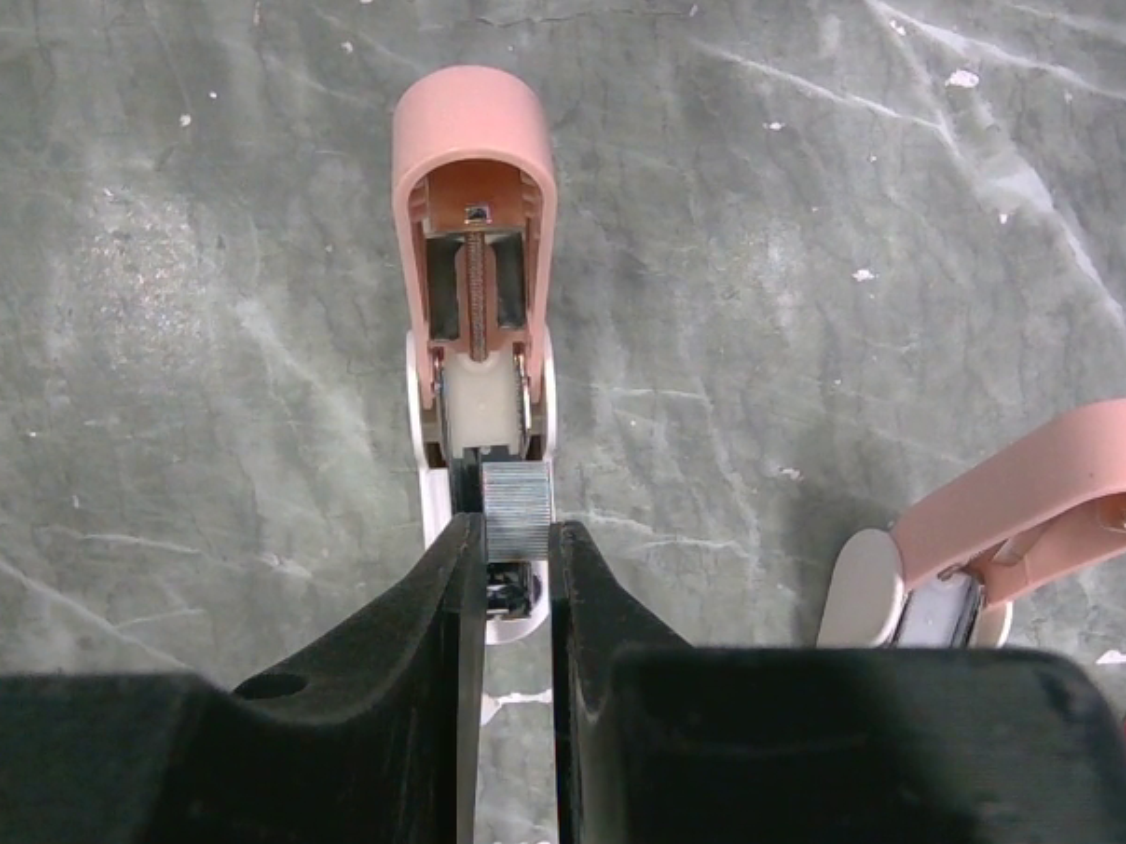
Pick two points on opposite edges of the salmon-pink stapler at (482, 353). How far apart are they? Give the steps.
True span ≈ 2.5 cm
Opposite edges: (407, 353), (550, 353)
Span in pixels = 550 − 407 = 143 px
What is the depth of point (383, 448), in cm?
17.2
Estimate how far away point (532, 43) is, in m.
0.17
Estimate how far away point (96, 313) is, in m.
0.16
